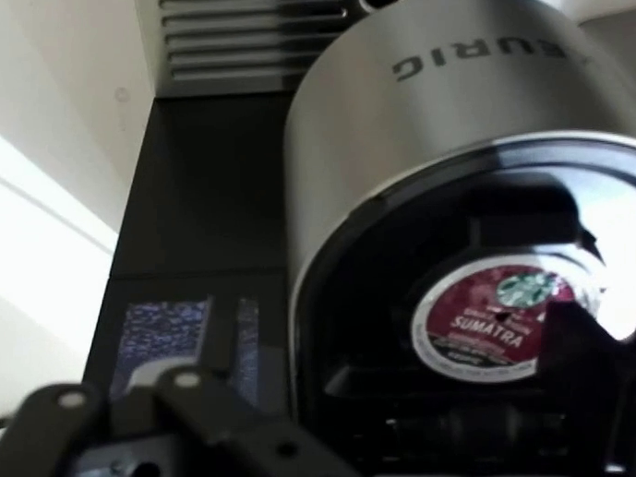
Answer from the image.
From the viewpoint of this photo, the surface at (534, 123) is 6.3 inches away.
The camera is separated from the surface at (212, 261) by 11.8 inches.
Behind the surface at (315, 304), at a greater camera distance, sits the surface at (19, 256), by 13.8 inches.
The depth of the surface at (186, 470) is 4.4 inches.
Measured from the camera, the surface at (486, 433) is 8.5 inches away.
